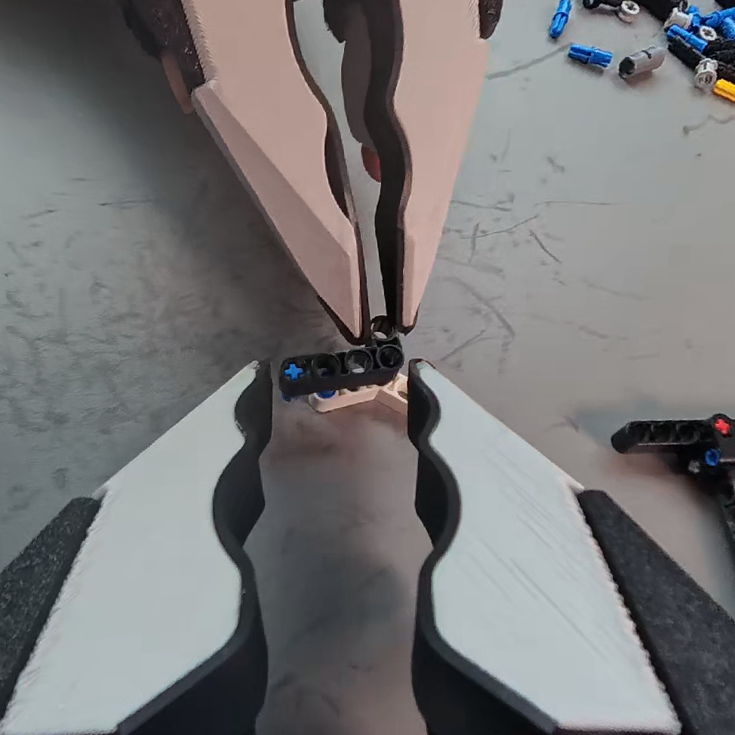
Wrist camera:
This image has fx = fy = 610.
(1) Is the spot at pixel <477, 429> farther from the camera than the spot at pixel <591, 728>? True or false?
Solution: True
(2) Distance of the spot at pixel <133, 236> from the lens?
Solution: Roughly 18.0 centimeters
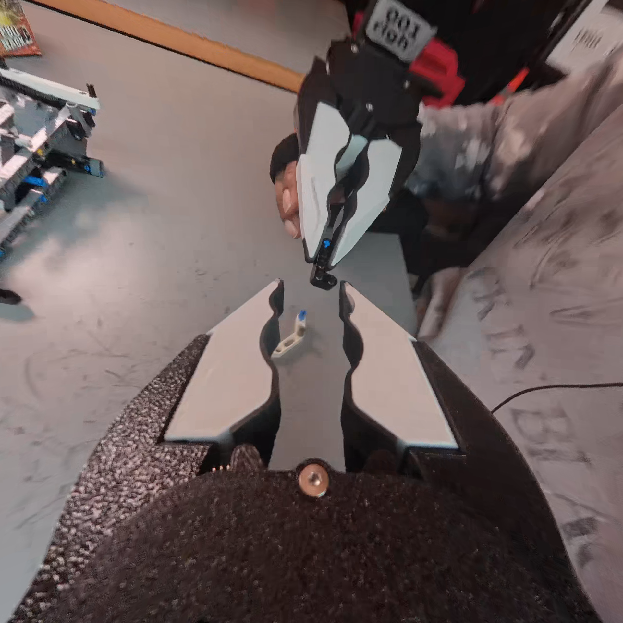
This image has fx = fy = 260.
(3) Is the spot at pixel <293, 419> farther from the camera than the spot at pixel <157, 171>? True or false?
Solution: False
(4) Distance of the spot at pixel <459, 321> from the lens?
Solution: Roughly 21.8 centimeters
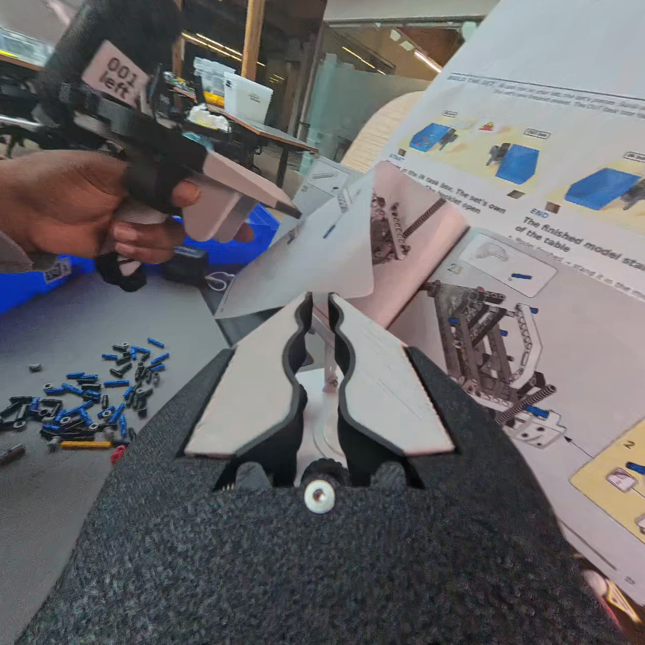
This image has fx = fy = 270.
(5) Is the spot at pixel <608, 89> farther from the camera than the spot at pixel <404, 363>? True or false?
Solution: True
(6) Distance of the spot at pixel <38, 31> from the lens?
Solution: Roughly 147.2 centimeters
